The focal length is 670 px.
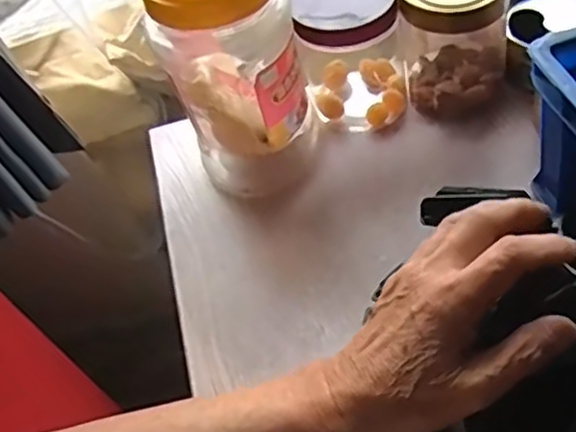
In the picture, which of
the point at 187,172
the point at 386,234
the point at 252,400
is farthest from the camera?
the point at 187,172

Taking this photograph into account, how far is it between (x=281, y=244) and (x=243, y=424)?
207 mm

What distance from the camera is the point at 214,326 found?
491mm

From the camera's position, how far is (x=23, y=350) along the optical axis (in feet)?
2.809

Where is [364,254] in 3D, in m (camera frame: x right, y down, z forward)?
(0.061, 0.030, 0.508)

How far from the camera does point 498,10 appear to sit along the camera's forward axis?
1.646ft

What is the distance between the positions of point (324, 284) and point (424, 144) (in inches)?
6.52

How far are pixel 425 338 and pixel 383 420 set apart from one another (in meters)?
0.051

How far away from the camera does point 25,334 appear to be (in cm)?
85.2

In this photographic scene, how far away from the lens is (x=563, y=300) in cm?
35.3

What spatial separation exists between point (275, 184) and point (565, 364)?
29.2cm

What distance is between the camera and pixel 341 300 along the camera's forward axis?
0.475 m

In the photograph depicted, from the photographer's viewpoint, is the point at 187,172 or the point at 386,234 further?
the point at 187,172

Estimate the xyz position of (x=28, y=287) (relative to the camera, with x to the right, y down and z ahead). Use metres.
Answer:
(-0.395, 0.122, 1.168)

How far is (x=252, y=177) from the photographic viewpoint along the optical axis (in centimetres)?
56.6

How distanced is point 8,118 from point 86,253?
1.482 ft

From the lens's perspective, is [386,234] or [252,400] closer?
[252,400]

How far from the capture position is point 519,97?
0.553 meters

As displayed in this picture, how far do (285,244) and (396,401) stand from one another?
22.6 cm

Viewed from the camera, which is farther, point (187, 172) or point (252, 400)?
point (187, 172)

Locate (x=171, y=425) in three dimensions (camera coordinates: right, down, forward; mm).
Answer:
(-59, 112, 363)

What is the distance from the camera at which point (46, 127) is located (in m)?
0.798

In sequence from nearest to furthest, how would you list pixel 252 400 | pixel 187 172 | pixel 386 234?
pixel 252 400 → pixel 386 234 → pixel 187 172
